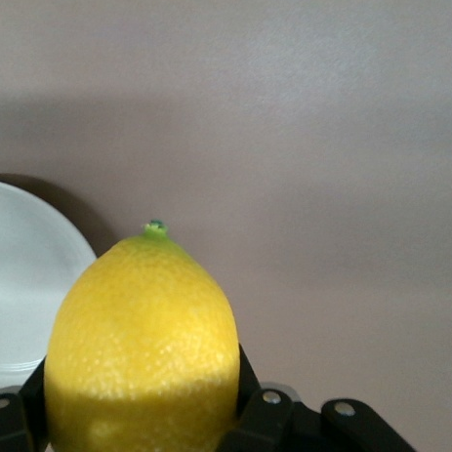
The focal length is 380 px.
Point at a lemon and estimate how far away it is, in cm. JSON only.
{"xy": [143, 364], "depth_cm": 10.5}
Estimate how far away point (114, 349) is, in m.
0.107
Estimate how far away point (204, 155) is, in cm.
29.1
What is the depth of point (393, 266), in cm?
31.6
